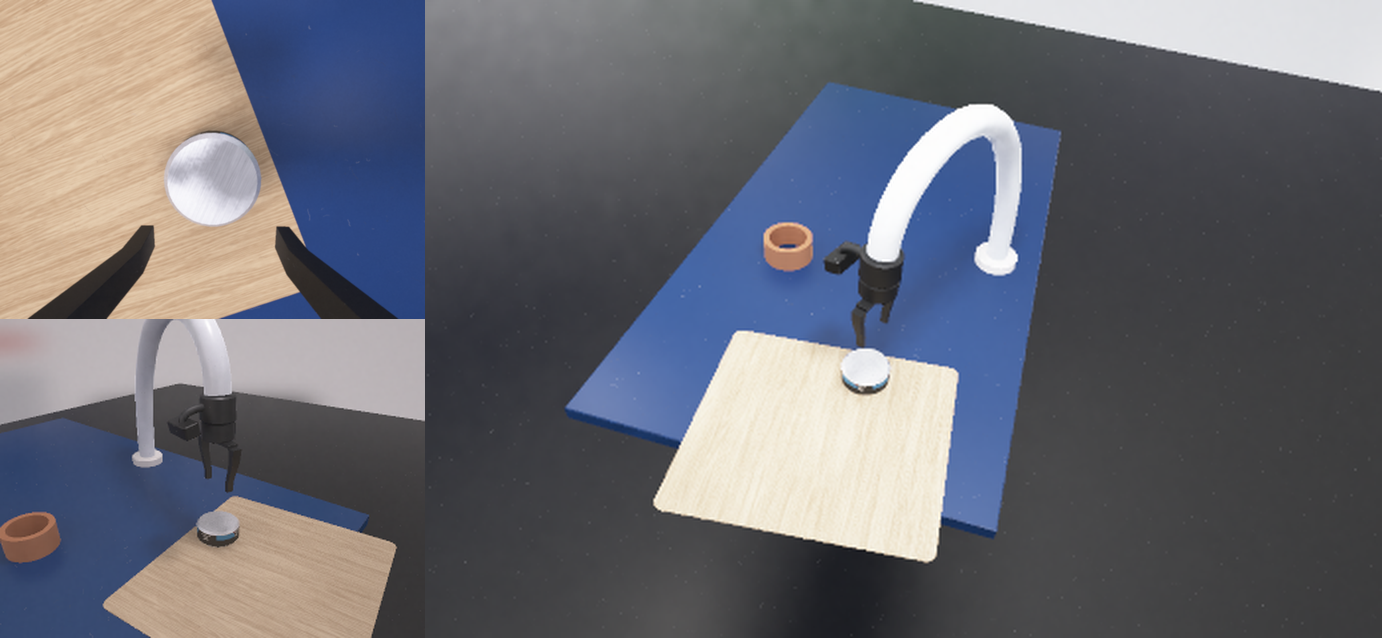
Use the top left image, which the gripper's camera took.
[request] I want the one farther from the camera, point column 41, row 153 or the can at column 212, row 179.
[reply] Point column 41, row 153
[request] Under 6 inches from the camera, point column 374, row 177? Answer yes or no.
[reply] No
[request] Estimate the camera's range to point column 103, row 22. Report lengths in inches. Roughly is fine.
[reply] ~8 inches
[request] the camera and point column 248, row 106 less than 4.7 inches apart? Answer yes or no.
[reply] No
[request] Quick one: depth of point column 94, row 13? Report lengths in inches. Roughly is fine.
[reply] ~8 inches
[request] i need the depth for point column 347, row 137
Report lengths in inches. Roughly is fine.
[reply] ~9 inches
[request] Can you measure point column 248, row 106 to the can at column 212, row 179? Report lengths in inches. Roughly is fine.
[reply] ~3 inches
